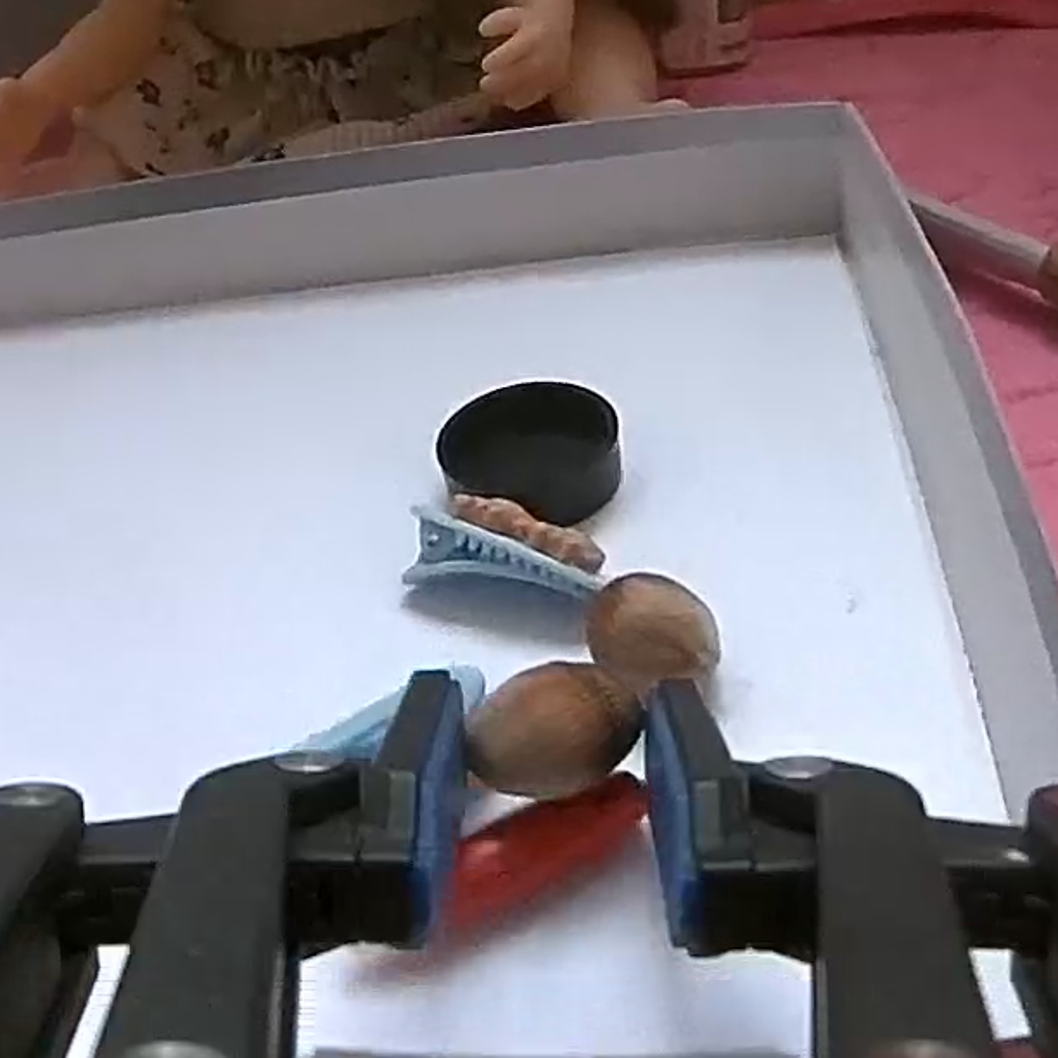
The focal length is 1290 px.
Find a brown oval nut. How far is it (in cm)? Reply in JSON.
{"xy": [550, 733], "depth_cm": 15.7}
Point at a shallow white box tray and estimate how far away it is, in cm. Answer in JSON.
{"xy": [177, 407], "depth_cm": 27.9}
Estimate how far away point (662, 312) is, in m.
0.281
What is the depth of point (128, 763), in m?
0.196
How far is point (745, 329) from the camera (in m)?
0.271
